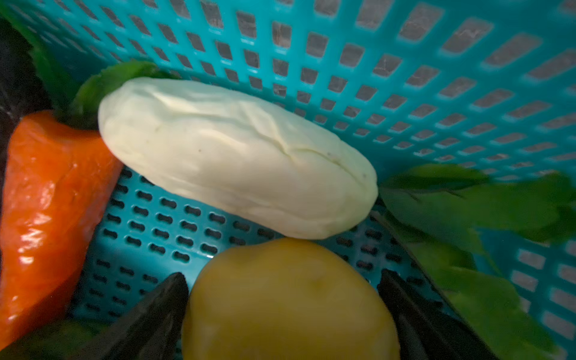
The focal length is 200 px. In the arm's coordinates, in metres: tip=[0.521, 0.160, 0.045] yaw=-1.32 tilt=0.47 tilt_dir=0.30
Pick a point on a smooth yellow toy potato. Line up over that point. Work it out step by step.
Smooth yellow toy potato: pixel (280, 301)
Going straight down, the gripper lands at: (280, 287)
Gap right in the image ≈ 0.001 m
Gap up in the image ≈ 0.007 m (measured parallel to the ground, though from here the point appears below the landing spot)
Image right, in the arm's axes = (cos(yaw), sin(yaw)) = (cos(-1.32), sin(-1.32)) = (0.248, -0.969)
Image up, in the arm's axes = (-sin(yaw), cos(yaw)) = (0.969, 0.248)
Move = gap right × image right + gap up × image up = 0.001 × (0.248, -0.969) + 0.007 × (0.969, 0.248) = (0.007, 0.001) m
New position = tip + move = (0.521, 0.160) + (0.007, 0.001) = (0.528, 0.161) m
Distance to move = √(0.007² + 0.001²) = 0.007 m
Lined up before moving (within 0.02 m)? 0.007 < 0.02, so yes
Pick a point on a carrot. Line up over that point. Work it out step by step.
Carrot: pixel (63, 168)
Going straight down, the gripper lands at: (280, 287)
Gap right in the image ≈ -0.094 m
Gap up in the image ≈ 0.051 m
Image right, in the arm's axes = (cos(yaw), sin(yaw)) = (cos(-1.32), sin(-1.32)) = (0.248, -0.969)
Image up, in the arm's axes = (-sin(yaw), cos(yaw)) = (0.969, 0.248)
Move = gap right × image right + gap up × image up = -0.094 × (0.248, -0.969) + 0.051 × (0.969, 0.248) = (0.026, 0.104) m
New position = tip + move = (0.521, 0.160) + (0.026, 0.104) = (0.547, 0.264) m
Distance to move = √(0.026² + 0.104²) = 0.107 m
Lined up before moving (within 0.02 m)? 0.107 ≥ 0.02, so no
